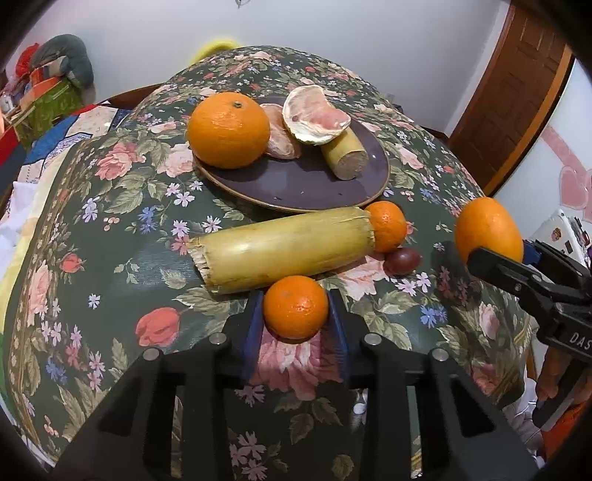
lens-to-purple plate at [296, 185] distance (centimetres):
18.6
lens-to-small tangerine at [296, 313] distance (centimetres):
10.2
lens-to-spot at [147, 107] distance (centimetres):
33.8
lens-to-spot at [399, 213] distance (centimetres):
15.2
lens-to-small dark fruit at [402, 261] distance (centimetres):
14.6
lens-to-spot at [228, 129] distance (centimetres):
14.0
